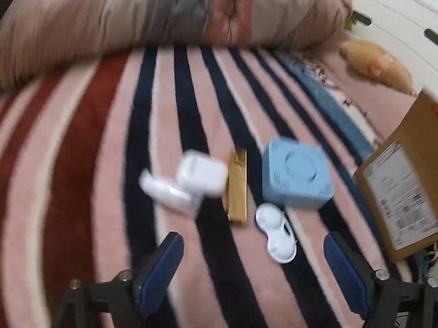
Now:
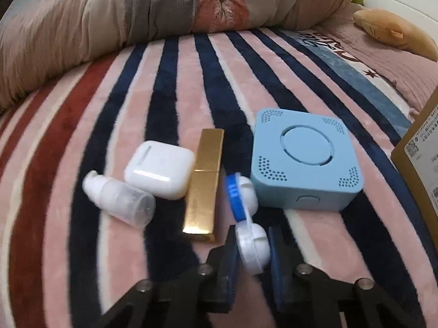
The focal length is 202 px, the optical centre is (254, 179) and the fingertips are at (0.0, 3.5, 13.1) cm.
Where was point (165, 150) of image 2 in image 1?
[208, 162]
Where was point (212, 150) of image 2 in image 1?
[240, 165]
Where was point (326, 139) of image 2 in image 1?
[312, 162]
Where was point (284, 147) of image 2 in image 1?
[288, 166]
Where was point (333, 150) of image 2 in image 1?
[317, 170]
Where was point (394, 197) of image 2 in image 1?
[354, 203]
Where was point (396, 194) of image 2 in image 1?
[355, 201]
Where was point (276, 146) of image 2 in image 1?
[283, 166]
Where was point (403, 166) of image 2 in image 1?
[362, 182]
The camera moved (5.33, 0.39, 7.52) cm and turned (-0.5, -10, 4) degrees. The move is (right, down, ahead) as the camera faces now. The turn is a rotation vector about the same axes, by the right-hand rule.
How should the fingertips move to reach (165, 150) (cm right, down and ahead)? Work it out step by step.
Same point in image 1: (208, 162)
Lens distortion: small
Corrected for the turn = (208, 162) rotated by (0.5, 10, -4) degrees = (243, 163)
Parallax in x = 243 - 165 = 78 px
Pixels from centre = 243 - 254 = -11 px
Depth = (focal length × move right - pixels from centre × move ahead) / parallax = (202 × 5.33 - (-11) × 7.52) / 78 = (1076.66 - (-82.72)) / 78 = 1159.38 / 78 = 14.9 cm
Right of the camera ≈ -7.1 cm
Down from the camera ≈ -2.3 cm
From the fingertips = (right, down, depth) - fingertips = (-7.1, -2.3, 14.9) - (0.0, 3.5, 13.1) = (-7.1, -5.8, 1.8) cm
Is that point where the fingertips would close? no
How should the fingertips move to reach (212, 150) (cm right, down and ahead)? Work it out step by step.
Same point in image 1: (240, 165)
Lens distortion: small
Corrected for the turn = (240, 165) rotated by (0.5, 10, -4) degrees = (274, 163)
Parallax in x = 274 - 212 = 62 px
Pixels from centre = 274 - 254 = 20 px
Depth = (focal length × move right - pixels from centre × move ahead) / parallax = (202 × 5.33 - 20 × 7.52) / 62 = (1076.66 - 150.4) / 62 = 926.26 / 62 = 14.9 cm
Right of the camera = (x - centre x) × depth / focal length = (212 - 254) × 14.9 / 202 = -3.1 cm
Down from the camera = (y - centre y) × depth / focal length = (150 - 179) × 14.9 / 202 = -2.1 cm
From the fingertips = (right, down, depth) - fingertips = (-3.1, -2.1, 14.9) - (0.0, 3.5, 13.1) = (-3.1, -5.6, 1.8) cm
Is that point where the fingertips would close? no
